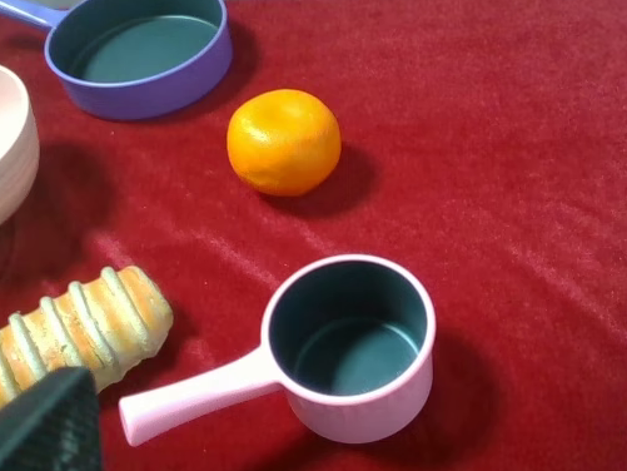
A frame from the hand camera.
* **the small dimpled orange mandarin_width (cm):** 7.3
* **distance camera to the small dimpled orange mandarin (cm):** 46.7
